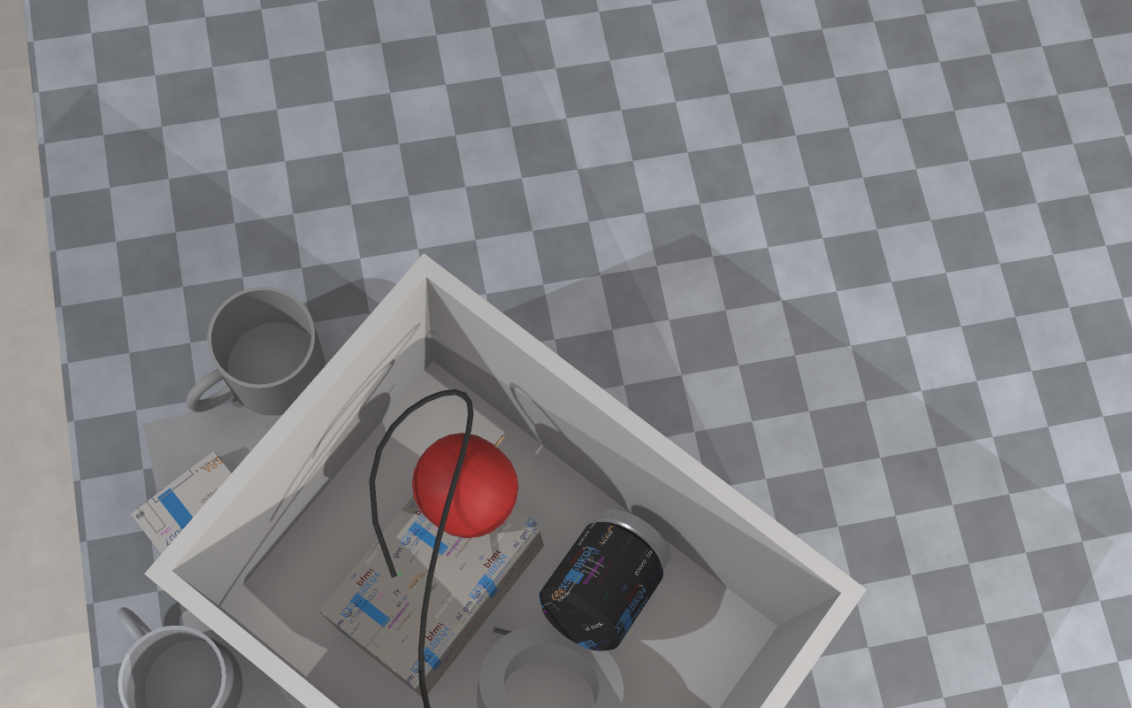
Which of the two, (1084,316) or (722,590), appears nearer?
(722,590)

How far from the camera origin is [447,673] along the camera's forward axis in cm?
119.0

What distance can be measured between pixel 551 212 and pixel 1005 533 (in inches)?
19.37

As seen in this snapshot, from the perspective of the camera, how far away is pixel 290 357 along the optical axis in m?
1.258

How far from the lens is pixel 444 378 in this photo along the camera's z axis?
1263mm

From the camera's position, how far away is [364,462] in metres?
1.237

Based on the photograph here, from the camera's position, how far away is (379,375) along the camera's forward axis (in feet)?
3.723

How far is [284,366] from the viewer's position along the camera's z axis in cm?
125.5

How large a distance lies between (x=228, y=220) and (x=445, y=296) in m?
0.320

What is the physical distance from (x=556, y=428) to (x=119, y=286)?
41.6cm

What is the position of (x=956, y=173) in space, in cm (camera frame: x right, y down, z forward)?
(36.7, -17.0, 135.6)

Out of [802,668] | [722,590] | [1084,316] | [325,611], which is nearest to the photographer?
[802,668]

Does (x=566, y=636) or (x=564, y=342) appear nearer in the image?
(x=566, y=636)

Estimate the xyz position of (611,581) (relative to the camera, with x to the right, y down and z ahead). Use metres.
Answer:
(0.036, 0.178, 1.126)

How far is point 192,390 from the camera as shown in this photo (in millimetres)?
1173

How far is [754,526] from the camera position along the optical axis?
1.022 metres

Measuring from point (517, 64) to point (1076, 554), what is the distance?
26.42 inches

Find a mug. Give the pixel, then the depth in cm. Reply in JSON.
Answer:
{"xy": [176, 668], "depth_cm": 117.6}
